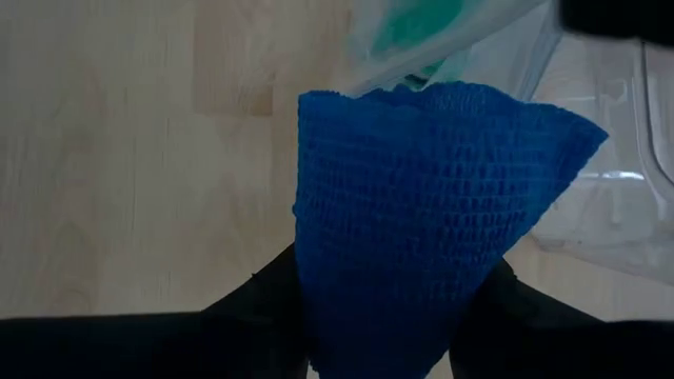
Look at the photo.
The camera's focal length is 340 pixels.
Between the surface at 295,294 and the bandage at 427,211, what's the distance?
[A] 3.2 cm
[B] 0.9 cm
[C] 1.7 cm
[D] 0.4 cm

[A]

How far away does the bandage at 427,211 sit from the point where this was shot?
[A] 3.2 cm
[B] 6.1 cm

[B]

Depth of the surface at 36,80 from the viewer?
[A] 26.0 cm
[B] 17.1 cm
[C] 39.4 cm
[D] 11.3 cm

[B]

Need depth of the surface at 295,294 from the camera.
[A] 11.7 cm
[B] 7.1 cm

[B]

